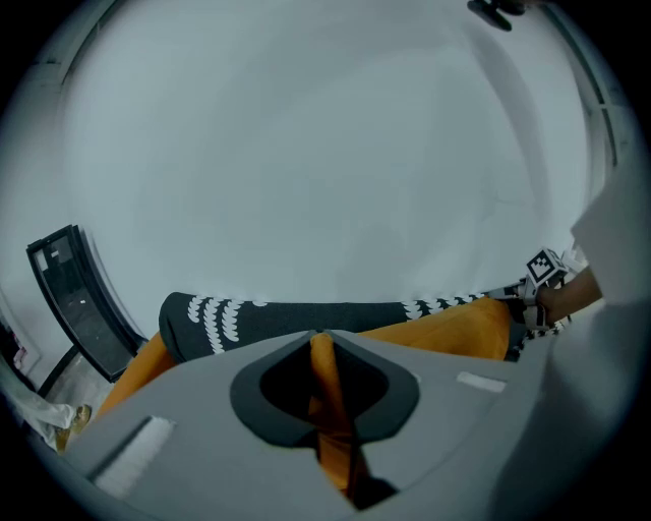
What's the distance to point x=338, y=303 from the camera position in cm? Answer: 38.1 centimetres.
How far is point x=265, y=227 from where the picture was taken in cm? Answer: 31.2 centimetres.
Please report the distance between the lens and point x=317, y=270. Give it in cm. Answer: 35.0 centimetres.
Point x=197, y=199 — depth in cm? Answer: 28.7 centimetres.
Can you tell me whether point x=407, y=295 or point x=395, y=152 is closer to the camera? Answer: Point x=395, y=152.
